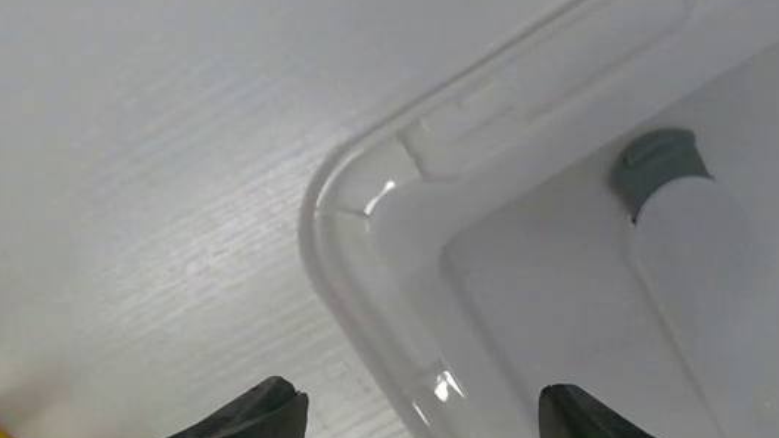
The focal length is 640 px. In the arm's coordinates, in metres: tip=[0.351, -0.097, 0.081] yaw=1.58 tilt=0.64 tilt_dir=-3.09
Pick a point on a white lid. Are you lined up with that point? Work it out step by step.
White lid: at (392, 338)
Where the gripper would land if lowered straight down: (427, 317)
Error right in the picture ≈ -0.012 m
Error up in the picture ≈ -0.008 m
Picture right, in the arm's axes = (cos(yaw), sin(yaw)) = (cos(1.58), sin(1.58)) = (-0.009, 1.000)
Picture up, in the arm's axes = (-sin(yaw), cos(yaw)) = (-1.000, -0.009)
Move = error right * picture right + error up * picture up = -0.012 * (-0.009, 1.000) + (-0.008) * (-1.000, -0.009) = (0.008, -0.012) m
Target = tip + move = (0.351, -0.097) + (0.008, -0.012) = (0.359, -0.109) m
Distance to move = sqrt(0.008^2 + (-0.012)^2) = 0.014 m
Lined up (within 0.02 m)? 0.014 < 0.02, so yes
